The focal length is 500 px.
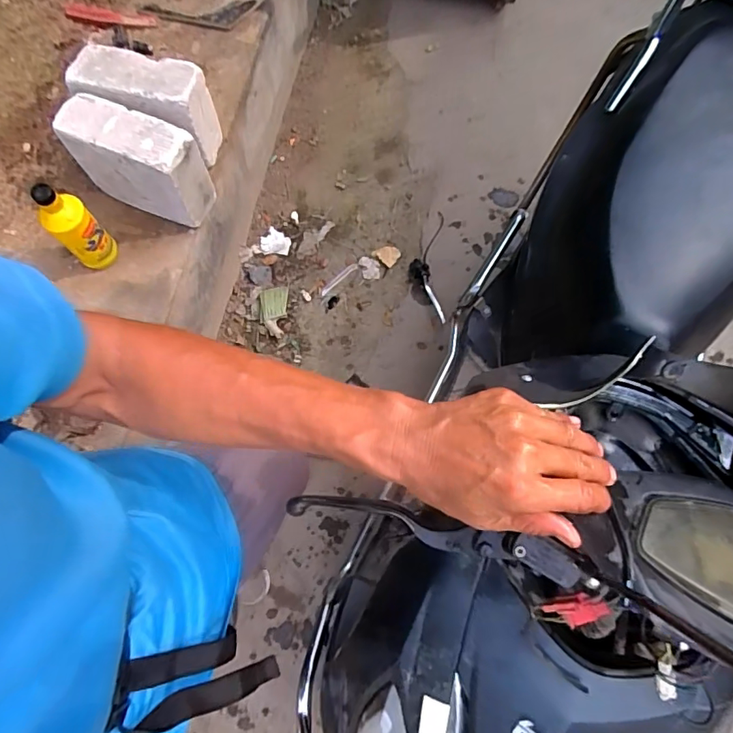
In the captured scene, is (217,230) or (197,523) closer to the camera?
(197,523)

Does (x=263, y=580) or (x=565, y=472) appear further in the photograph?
(x=263, y=580)

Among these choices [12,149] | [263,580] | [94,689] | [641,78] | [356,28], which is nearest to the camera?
[94,689]

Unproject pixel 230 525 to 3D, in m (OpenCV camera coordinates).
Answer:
(-0.157, 0.183, 0.581)

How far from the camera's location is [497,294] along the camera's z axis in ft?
3.70

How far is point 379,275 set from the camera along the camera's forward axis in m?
1.60

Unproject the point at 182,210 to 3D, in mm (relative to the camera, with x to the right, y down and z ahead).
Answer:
(-377, -318, 1033)

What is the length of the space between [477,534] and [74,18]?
4.617 feet

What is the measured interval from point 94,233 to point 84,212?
0.155 ft

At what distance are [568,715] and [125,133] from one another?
105.8cm

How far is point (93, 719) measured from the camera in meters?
0.33

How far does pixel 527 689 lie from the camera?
49.2cm

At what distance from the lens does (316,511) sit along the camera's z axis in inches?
53.60

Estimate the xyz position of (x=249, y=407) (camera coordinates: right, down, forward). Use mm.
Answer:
(-84, 29, 362)

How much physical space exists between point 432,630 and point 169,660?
27.1 centimetres

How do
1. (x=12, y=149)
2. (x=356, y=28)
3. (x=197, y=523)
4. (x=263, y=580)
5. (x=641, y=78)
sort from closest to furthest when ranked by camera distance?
(x=197, y=523) → (x=641, y=78) → (x=12, y=149) → (x=263, y=580) → (x=356, y=28)

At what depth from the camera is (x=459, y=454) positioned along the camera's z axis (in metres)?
0.34

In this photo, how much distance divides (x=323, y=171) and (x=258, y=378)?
1550 mm

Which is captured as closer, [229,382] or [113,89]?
[229,382]

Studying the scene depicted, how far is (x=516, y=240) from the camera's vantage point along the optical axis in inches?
47.97

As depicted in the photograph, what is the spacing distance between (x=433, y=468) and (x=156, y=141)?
84.7 centimetres

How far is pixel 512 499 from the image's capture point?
1.028 ft

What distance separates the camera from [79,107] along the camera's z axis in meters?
0.91
